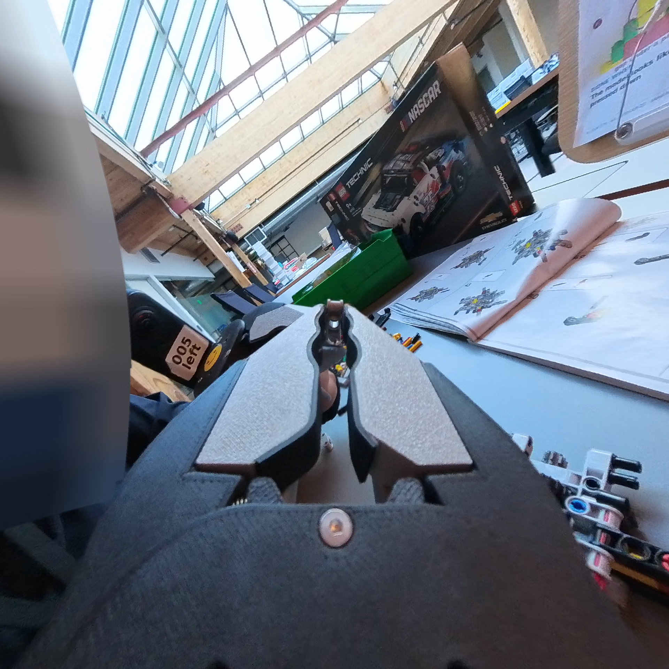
Which object lies further away from the lens, the point at (564,89) or the point at (387,264)?
[A] the point at (564,89) [B] the point at (387,264)
B
How far off is the point at (580,83) from whoever took this picture?
[A] 29.3cm [B] 49.9cm
A
Could you check if the point at (219,151) is closer to the camera than 1000cm?
[A] No [B] Yes
B
I want to know how far the point at (443,349) is from the camera.
[A] 90.8cm [B] 52.0cm [C] 29.8cm
C
Guess how far the point at (552,350) is from the lens.
[A] 9.4cm [B] 42.9cm [C] 20.1cm [D] 91.7cm
C
Let me know the depth of the point at (624,466).
[A] 25.2cm [B] 12.0cm
B
